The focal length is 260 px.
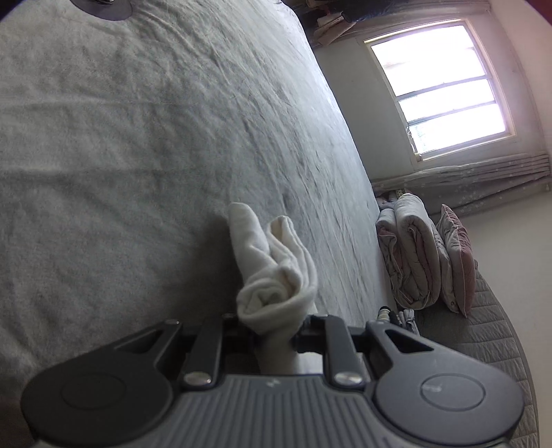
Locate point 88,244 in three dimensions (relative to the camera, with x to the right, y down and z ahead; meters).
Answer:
(-0.088, 0.001, 0.102)

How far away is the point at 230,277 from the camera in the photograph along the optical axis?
0.192m

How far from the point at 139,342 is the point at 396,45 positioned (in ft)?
9.919

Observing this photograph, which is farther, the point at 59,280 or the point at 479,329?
the point at 479,329

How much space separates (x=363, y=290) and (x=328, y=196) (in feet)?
0.808

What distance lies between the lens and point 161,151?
159mm

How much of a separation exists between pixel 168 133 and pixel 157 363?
0.526 feet

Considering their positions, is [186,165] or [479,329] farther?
[479,329]

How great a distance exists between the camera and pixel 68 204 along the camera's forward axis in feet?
0.311

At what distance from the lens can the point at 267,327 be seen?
10.8 centimetres

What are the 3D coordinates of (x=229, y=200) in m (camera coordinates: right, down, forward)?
(-0.036, -0.036, 0.216)

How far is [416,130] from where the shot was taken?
86.96 inches

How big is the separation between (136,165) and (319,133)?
59.1cm

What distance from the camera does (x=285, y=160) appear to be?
357mm

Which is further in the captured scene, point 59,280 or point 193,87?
point 193,87

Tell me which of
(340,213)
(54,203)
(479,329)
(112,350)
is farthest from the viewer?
(479,329)

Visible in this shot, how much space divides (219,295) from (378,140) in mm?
2575

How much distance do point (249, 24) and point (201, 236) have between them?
52.2cm

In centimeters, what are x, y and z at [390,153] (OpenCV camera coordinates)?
(118.0, -89.0, 226.7)

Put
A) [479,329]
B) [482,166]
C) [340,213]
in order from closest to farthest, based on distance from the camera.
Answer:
[340,213] < [479,329] < [482,166]

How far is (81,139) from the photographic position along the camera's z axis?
0.341 feet

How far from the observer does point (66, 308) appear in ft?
0.275

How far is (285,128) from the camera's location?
403 millimetres
